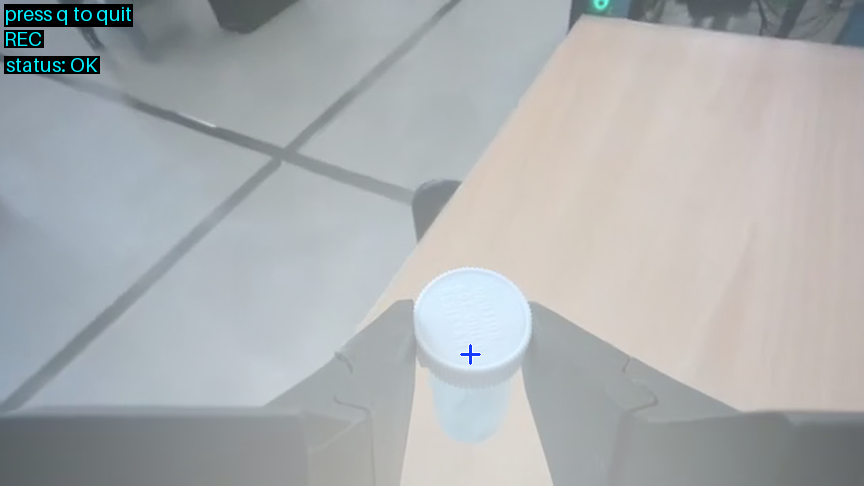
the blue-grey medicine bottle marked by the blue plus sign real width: 22mm.
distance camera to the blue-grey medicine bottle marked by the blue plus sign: 89mm.
